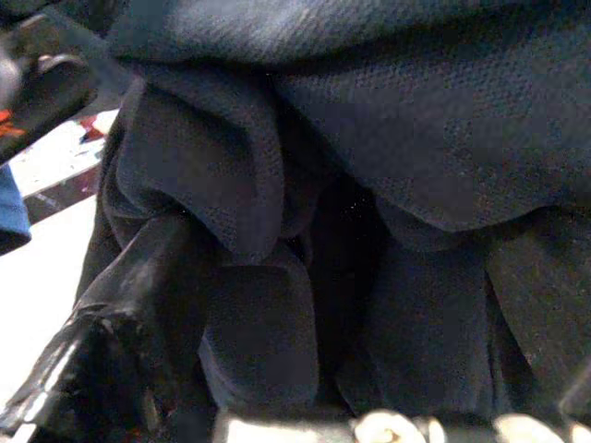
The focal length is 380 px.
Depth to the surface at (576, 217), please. 62 millimetres.
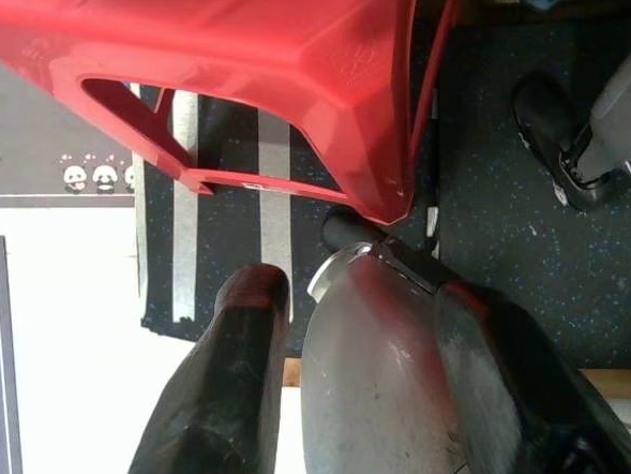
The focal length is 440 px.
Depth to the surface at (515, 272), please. 633 millimetres.
